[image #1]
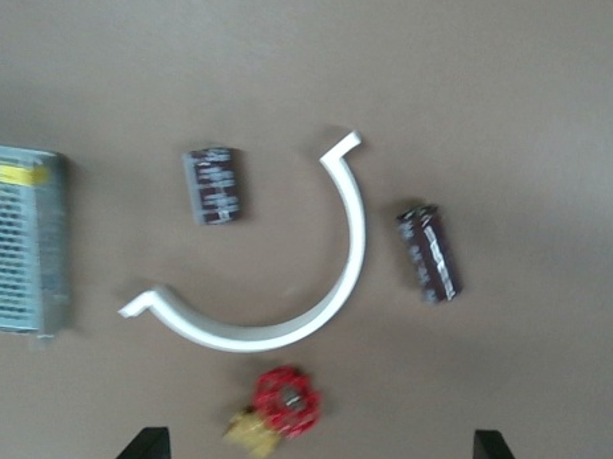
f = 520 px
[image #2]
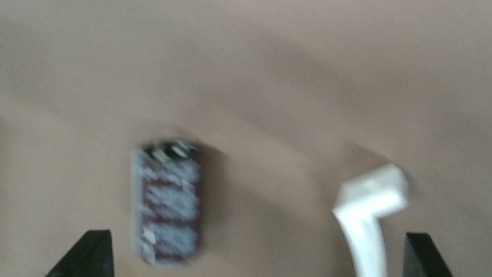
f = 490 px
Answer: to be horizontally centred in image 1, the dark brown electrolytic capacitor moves left.
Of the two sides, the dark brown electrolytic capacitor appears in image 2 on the left.
